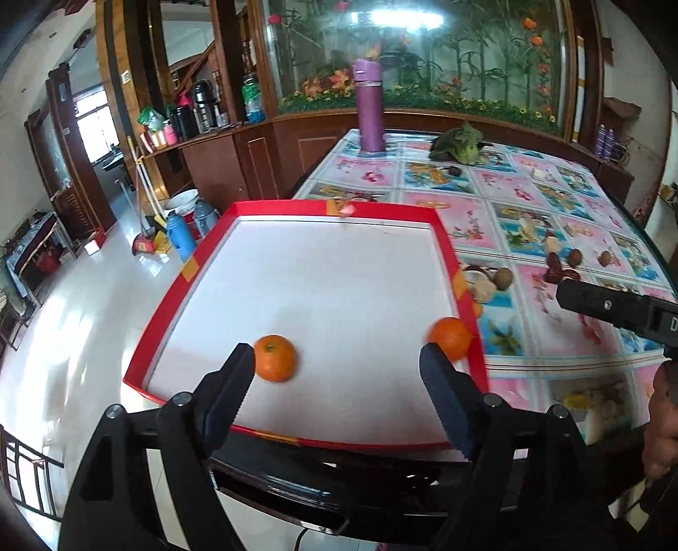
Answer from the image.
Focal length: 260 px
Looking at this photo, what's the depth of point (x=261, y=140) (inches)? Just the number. 51.9
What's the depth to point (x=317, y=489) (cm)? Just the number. 11.9
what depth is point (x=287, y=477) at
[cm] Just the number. 12.5
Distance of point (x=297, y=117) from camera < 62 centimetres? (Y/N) N
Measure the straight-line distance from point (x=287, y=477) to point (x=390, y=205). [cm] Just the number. 29.3
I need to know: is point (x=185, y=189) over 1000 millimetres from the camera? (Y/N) Y
